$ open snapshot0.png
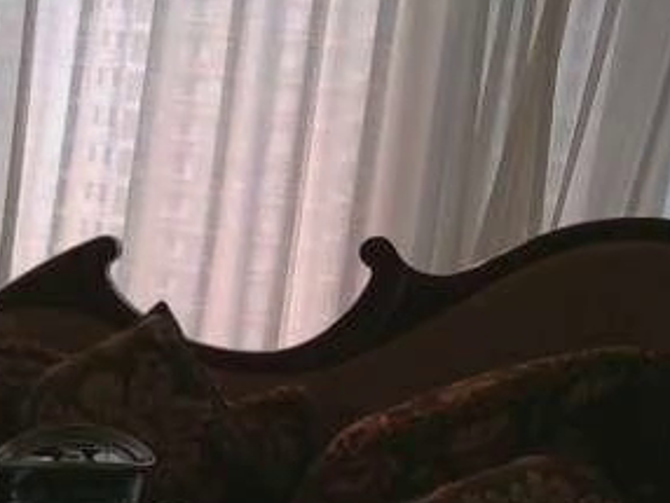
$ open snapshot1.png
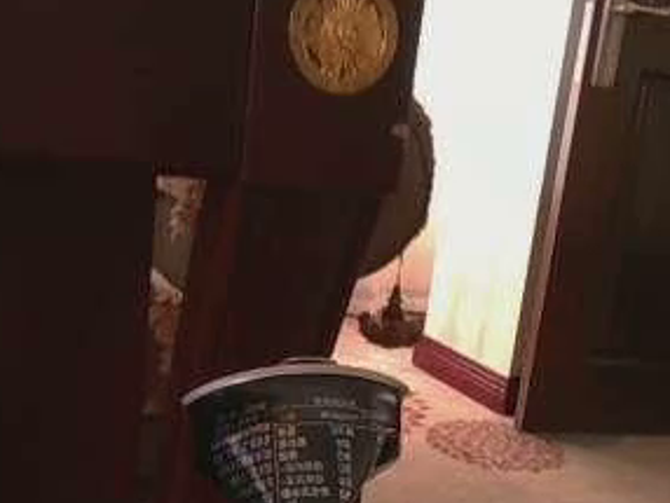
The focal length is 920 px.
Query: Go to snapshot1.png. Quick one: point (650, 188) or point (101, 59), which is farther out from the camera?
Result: point (650, 188)
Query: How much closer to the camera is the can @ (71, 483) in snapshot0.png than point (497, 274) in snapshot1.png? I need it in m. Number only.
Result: 1.93
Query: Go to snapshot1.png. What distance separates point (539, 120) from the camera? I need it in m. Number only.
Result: 2.10
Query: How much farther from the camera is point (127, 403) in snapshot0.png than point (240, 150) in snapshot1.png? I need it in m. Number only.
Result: 1.08
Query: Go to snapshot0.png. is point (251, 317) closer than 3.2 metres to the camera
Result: Yes
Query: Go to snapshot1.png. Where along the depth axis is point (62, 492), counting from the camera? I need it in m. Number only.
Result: 0.78
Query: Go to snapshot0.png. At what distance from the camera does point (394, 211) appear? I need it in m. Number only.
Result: 2.33
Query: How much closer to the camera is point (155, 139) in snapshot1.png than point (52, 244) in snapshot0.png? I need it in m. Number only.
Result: 2.11
